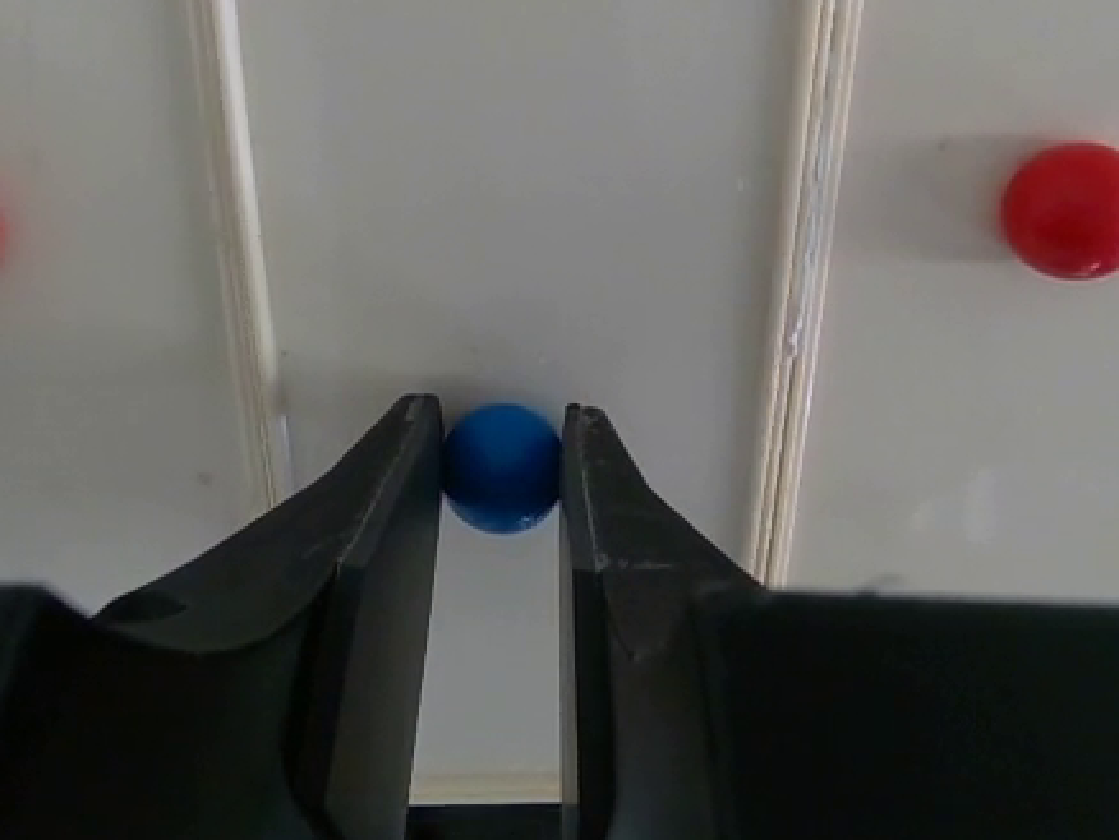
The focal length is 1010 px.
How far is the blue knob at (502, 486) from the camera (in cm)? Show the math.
Actual size ≈ 1.9 cm
Opposite edges: (502, 404), (502, 534)
Size in pixels = 534 − 404 = 130 px
Distance from the camera = focal length × actual size / size in pixels = 1010 × 1.9 / 130 = 14.8 cm
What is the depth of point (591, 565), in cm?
8.6
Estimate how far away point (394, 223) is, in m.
0.141
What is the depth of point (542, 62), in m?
0.133
